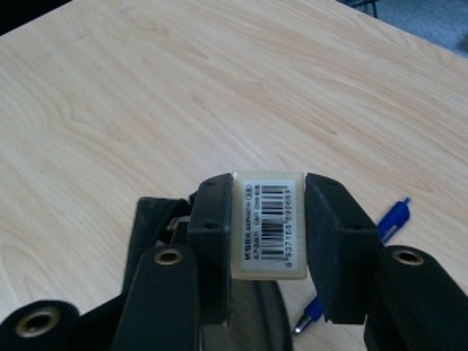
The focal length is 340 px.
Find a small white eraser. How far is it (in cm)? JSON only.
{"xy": [268, 240], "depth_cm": 10.2}
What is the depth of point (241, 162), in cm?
31.8
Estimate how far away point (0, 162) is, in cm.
32.9
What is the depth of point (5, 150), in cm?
33.6
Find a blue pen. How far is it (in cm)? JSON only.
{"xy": [397, 216], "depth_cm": 27.3}
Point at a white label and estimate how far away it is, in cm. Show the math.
Position in the image: (270, 194)
Endpoints: (243, 225), (297, 225)
Size in the image = 297 - 243 = 54 px
Physical size: about 1.6 cm
Depth = focal length * physical size / size in the image = 340 * 1.6 / 54 = 10.1 cm
